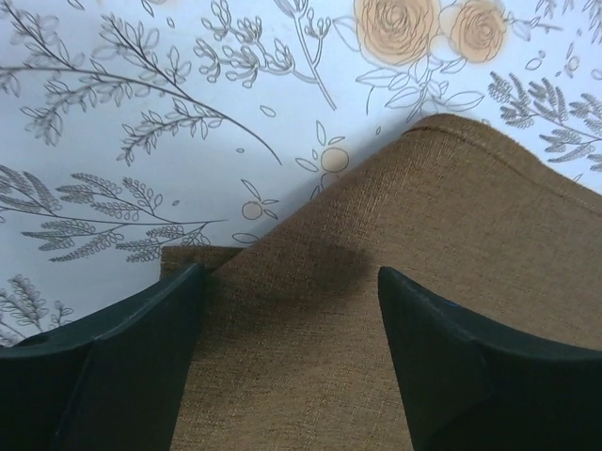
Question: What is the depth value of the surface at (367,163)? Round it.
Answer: 0.15 m

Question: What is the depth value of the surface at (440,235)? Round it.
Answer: 0.17 m

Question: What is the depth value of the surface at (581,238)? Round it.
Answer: 0.20 m

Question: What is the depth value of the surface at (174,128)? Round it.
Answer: 0.14 m

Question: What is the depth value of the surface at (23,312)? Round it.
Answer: 0.15 m

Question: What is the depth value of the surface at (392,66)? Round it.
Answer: 0.16 m

